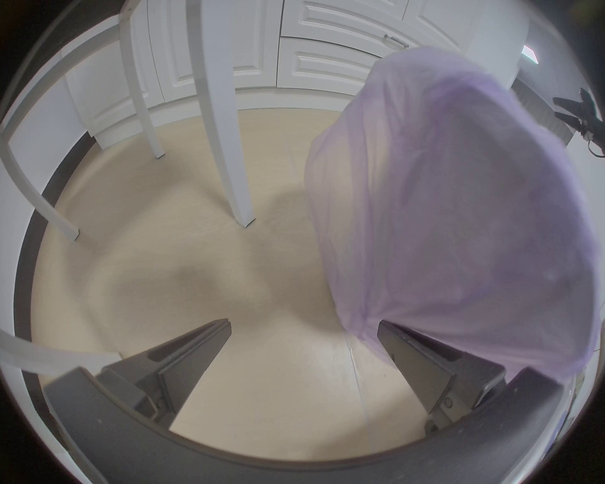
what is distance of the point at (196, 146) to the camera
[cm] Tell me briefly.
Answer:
The distance from the camera to the point at (196, 146) is 35.9 cm.
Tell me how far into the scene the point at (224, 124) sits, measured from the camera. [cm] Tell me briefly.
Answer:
The point at (224, 124) has a depth from the camera of 11.7 cm.
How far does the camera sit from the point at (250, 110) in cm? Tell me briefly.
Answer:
The z-distance from the camera to the point at (250, 110) is 48.8 cm.
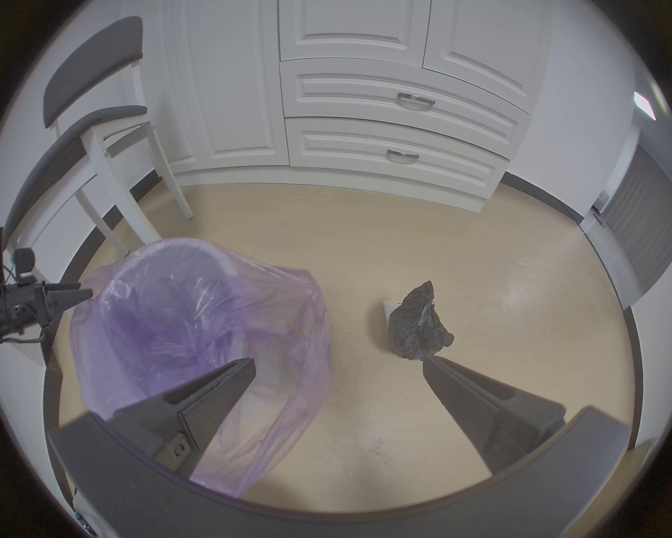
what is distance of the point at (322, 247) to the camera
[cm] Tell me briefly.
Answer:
The distance from the camera to the point at (322, 247) is 49.2 cm.
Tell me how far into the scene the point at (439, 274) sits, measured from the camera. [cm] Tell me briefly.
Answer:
The point at (439, 274) has a depth from the camera of 44.9 cm.
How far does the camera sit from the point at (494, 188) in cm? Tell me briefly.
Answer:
The z-distance from the camera to the point at (494, 188) is 52.3 cm.
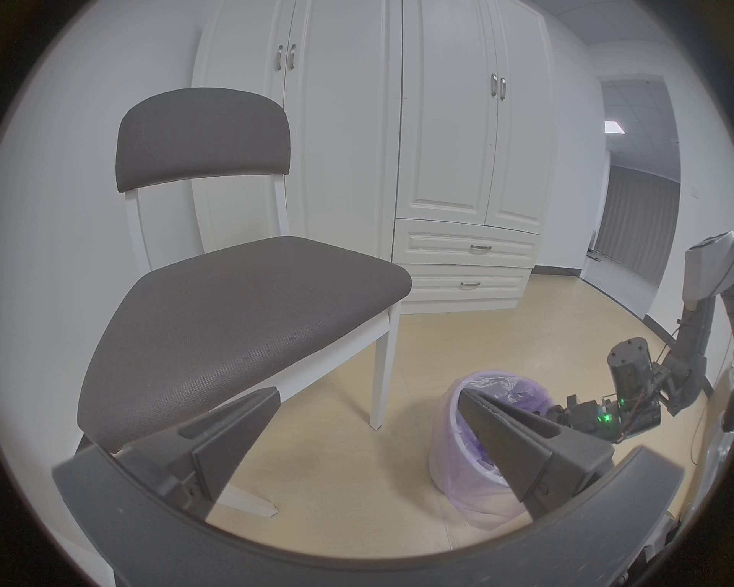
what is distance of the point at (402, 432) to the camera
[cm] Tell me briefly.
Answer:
The distance from the camera to the point at (402, 432) is 45.4 cm.
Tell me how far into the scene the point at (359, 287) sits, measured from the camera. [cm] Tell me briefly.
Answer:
The point at (359, 287) has a depth from the camera of 21.7 cm.
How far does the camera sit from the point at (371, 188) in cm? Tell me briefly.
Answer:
The z-distance from the camera to the point at (371, 188) is 65.3 cm.
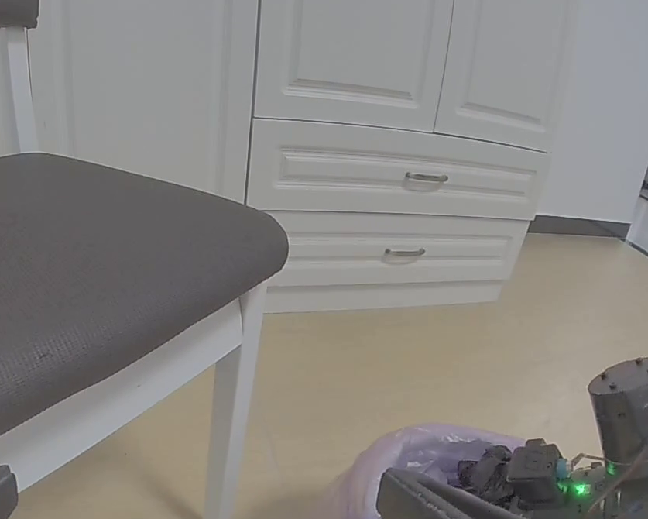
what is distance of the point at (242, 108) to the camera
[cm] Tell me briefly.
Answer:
The distance from the camera to the point at (242, 108) is 70.1 cm.
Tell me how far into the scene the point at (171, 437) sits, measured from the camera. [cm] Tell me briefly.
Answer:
The point at (171, 437) has a depth from the camera of 57.1 cm.
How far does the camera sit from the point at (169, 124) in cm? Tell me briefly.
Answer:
The z-distance from the camera to the point at (169, 124) is 66.3 cm.
